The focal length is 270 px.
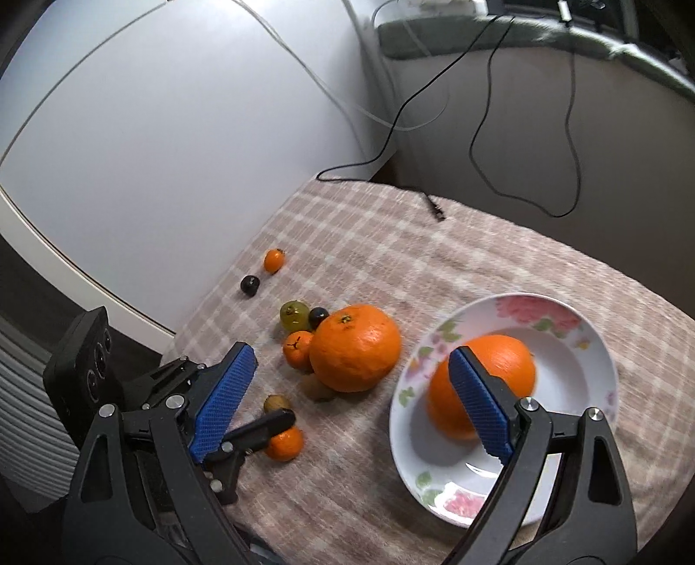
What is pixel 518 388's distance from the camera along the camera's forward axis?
122mm

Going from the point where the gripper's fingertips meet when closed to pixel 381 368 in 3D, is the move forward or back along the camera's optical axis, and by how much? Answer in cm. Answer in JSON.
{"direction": "forward", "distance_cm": 5.5}

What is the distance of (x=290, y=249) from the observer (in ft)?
1.136

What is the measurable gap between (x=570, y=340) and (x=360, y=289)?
20.6 centimetres

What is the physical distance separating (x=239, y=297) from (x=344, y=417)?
0.683 ft

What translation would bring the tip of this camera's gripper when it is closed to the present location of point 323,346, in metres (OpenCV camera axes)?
(-0.020, 0.017, 0.065)

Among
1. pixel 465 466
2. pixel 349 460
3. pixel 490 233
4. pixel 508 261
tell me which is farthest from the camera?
pixel 490 233

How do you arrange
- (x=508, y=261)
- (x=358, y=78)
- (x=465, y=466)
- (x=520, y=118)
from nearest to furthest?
(x=465, y=466), (x=508, y=261), (x=520, y=118), (x=358, y=78)

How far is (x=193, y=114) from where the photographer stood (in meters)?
0.263

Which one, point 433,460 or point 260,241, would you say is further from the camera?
point 260,241

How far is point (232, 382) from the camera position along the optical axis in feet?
0.295

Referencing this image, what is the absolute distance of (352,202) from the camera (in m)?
0.353

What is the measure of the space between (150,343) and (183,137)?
30.5 cm

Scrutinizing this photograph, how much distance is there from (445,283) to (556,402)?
0.152 metres

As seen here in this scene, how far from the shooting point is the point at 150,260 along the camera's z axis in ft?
0.971

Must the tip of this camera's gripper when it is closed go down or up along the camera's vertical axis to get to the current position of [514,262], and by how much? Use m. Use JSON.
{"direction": "up", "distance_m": 0.048}

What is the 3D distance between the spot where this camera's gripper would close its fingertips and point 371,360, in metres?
0.059

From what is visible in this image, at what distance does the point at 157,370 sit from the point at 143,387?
2.4 centimetres

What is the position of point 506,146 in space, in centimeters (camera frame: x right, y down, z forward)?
(29.8, -24.2, 40.1)

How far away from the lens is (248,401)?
0.797ft

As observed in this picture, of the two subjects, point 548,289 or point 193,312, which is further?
point 193,312

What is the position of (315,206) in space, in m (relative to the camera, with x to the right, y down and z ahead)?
(-0.049, -0.099, 0.378)

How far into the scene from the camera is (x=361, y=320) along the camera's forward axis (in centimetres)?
19.7

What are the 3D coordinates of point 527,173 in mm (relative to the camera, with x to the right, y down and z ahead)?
(349, -198, 414)

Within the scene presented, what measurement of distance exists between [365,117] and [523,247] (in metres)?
0.424

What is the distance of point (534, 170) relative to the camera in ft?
1.302

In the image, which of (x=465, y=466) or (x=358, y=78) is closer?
(x=465, y=466)
